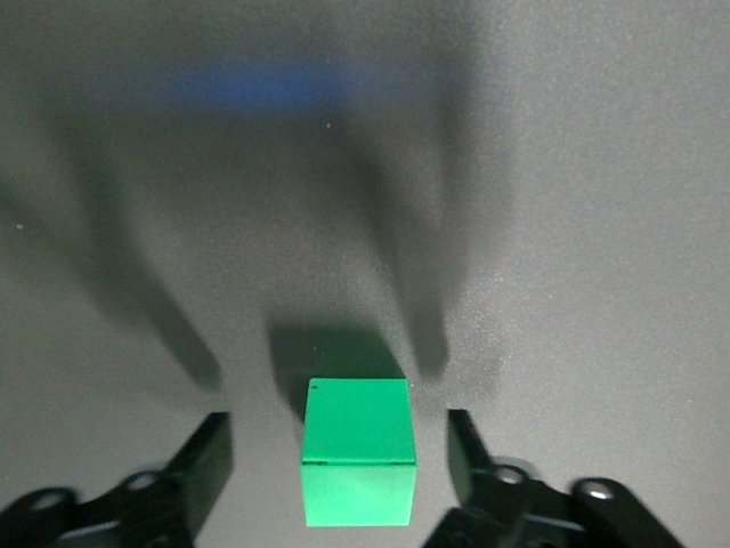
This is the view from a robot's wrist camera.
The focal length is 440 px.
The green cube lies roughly 3.7 cm from the fingertips.
